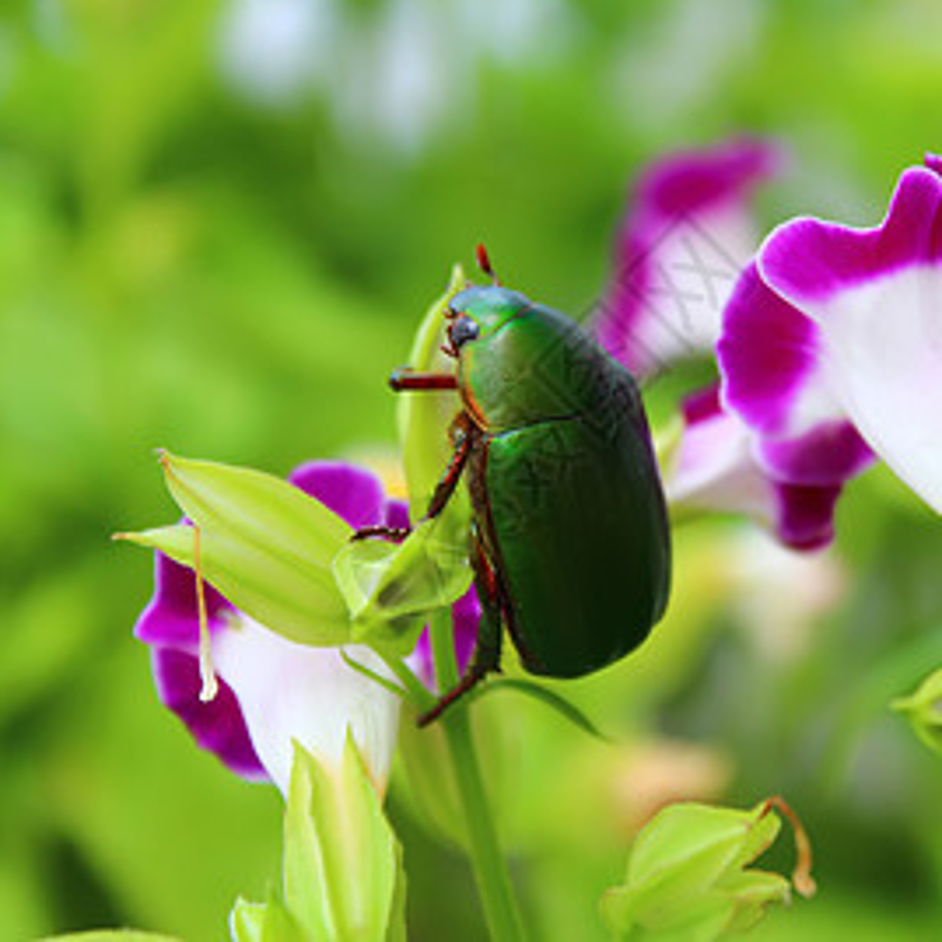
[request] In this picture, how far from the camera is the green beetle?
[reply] 168 mm
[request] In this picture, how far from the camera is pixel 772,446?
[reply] 188 mm
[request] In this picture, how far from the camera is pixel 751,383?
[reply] 186 mm
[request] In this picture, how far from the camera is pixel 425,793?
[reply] 180 mm
